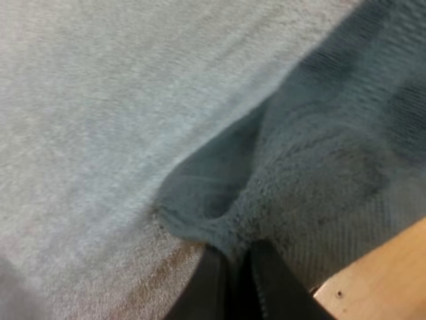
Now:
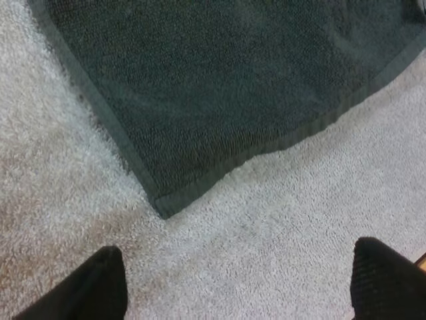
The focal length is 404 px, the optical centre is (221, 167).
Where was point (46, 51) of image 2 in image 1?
[51, 140]
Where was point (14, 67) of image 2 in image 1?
[35, 157]
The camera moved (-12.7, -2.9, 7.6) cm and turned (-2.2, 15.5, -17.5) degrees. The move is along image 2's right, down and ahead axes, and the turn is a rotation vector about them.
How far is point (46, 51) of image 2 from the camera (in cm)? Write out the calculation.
Same point in image 1: (51, 140)
Lens distortion: small
With the camera's turn undone = (51, 140) rotated by (2.2, -15.5, 17.5) degrees = (-75, 41)
Disparity in x = -75 − 46 = -121 px
Pixels from centre = -75 − 221 = -296 px
Depth = (focal length × move right − pixels from centre × move ahead) / disparity = (404 × (-12.7) − (-296) × 7.6) / (-121) = (-5130.8 − (-2249.6)) / (-121) = -2881.2 / (-121) = 23.8 cm
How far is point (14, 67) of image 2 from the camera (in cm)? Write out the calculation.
Same point in image 1: (35, 157)
Lens distortion: small
With the camera's turn undone = (35, 157) rotated by (2.2, -15.5, 17.5) degrees = (-103, 53)
Disparity in x = -103 − 14 = -117 px
Pixels from centre = -103 − 221 = -324 px
Depth = (focal length × move right − pixels from centre × move ahead) / disparity = (404 × (-12.7) − (-324) × 7.6) / (-117) = (-5130.8 − (-2462.4)) / (-117) = -2668.4 / (-117) = 22.8 cm
